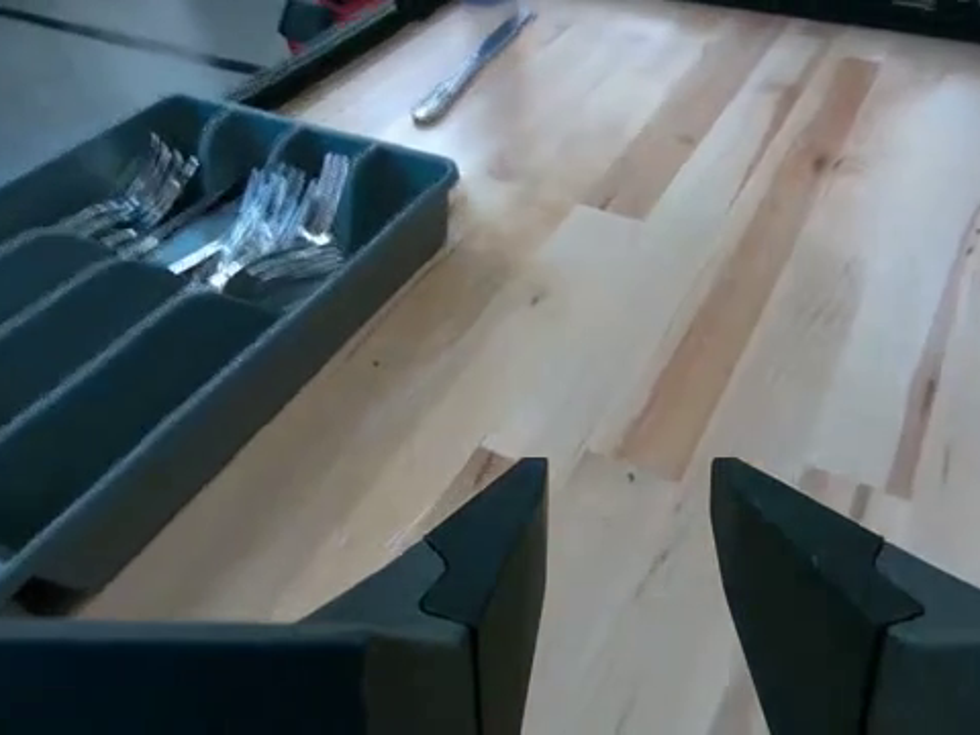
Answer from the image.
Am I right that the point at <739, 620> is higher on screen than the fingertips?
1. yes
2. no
2. no
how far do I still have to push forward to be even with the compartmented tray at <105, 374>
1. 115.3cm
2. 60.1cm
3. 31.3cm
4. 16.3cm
4. 16.3cm
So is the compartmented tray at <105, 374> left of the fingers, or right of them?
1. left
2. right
1. left
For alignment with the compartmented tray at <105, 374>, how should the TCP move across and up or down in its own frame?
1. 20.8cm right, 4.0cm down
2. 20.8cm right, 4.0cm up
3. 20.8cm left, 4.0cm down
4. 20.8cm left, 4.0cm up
3. 20.8cm left, 4.0cm down
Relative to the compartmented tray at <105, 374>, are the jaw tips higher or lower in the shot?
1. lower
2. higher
1. lower
